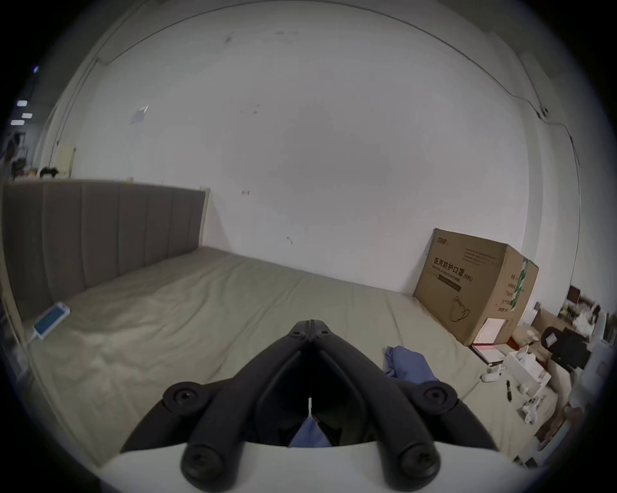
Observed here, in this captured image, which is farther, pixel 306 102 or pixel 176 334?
pixel 306 102

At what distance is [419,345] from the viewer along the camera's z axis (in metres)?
0.545

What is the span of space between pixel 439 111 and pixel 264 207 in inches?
58.12

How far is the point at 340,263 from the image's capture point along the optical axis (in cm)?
111.1

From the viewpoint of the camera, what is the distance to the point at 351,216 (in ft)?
3.475

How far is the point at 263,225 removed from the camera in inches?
42.41

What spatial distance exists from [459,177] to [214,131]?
1749mm

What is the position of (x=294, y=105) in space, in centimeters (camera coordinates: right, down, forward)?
(-9.0, -89.7, 92.8)

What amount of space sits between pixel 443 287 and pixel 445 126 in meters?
1.148

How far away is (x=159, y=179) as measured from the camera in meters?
1.019

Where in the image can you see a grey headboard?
(100,233)

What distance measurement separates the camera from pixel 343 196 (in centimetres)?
103.7

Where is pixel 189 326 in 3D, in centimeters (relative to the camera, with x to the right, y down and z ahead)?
(-31.8, 21.3, 39.2)

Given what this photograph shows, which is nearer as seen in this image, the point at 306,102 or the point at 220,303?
the point at 220,303

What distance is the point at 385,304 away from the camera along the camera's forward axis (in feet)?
2.884

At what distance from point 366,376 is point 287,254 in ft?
3.480

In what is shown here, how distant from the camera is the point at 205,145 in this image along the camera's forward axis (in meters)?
0.978

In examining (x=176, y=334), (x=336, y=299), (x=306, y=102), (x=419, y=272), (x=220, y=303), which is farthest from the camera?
(x=419, y=272)
